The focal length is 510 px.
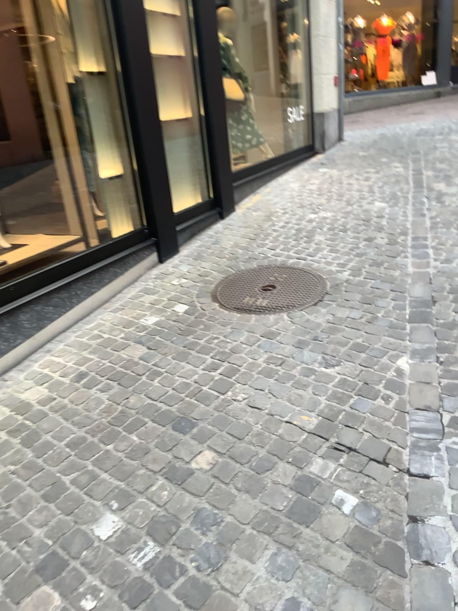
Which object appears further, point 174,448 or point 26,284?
point 26,284

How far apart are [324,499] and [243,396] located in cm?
67

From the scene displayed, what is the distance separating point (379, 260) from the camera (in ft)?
11.7

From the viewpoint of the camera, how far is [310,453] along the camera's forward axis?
1948 mm

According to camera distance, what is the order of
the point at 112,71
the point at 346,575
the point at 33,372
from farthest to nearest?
the point at 112,71 > the point at 33,372 > the point at 346,575

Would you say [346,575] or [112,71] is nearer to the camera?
[346,575]

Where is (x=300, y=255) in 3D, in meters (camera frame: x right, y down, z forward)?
(0.55, -0.33, 3.81)

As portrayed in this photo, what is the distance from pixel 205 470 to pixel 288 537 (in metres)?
0.43

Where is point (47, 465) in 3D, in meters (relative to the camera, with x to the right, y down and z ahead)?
(-0.73, 0.67, 2.04)

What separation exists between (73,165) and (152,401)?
2.37 meters

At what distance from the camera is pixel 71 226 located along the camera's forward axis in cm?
399

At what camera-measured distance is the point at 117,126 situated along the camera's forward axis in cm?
372

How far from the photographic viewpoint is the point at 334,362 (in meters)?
2.49

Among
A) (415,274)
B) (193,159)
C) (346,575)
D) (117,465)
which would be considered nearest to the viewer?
(346,575)

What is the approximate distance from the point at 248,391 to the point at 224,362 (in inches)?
11.0

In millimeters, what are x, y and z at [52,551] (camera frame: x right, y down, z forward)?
(-581, 836, 1678)

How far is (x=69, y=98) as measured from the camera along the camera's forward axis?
3893 millimetres

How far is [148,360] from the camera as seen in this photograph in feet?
8.77

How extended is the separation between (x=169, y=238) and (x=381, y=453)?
2.45m

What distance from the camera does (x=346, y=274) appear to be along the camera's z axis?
3.43 m

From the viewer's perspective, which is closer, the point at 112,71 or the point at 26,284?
the point at 26,284

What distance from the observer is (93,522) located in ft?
5.78

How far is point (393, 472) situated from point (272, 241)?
255 centimetres
